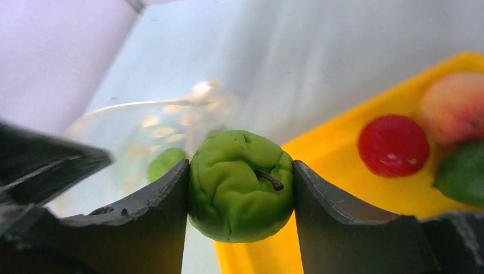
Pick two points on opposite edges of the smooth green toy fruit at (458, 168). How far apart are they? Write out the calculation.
Physical size: about 5.5 cm
Endpoints: (458, 148), (458, 201)
Size in the image = 201 - 148 = 53 px
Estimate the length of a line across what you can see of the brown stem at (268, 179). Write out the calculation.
Physical size: about 1.6 cm
Endpoints: (256, 170), (282, 189)
Size in the image = sqrt((282 - 256)^2 + (189 - 170)^2) = 32 px
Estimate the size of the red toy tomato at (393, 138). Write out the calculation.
Physical size: about 6.9 cm
Endpoints: (393, 115), (393, 177)
Size in the image = 177 - 115 = 62 px
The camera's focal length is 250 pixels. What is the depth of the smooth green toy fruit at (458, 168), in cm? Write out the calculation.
Distance from the camera = focal length * physical size / size in the image = 250 * 5.5 / 53 = 25.9 cm
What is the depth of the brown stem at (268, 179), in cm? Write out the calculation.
Distance from the camera = focal length * physical size / size in the image = 250 * 1.6 / 32 = 12.5 cm
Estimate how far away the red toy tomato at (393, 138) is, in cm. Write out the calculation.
Distance from the camera = focal length * physical size / size in the image = 250 * 6.9 / 62 = 27.8 cm
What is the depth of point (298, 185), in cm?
12.8
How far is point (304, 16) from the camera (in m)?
0.485
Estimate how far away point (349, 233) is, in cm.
7.0
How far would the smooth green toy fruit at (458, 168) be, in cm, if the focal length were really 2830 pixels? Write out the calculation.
Distance from the camera = focal length * physical size / size in the image = 2830 * 5.5 / 53 = 293.7 cm
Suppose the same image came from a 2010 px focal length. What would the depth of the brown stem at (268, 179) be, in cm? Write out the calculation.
Distance from the camera = focal length * physical size / size in the image = 2010 * 1.6 / 32 = 100.5 cm
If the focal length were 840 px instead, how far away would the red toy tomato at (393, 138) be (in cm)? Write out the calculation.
Distance from the camera = focal length * physical size / size in the image = 840 * 6.9 / 62 = 93.5 cm
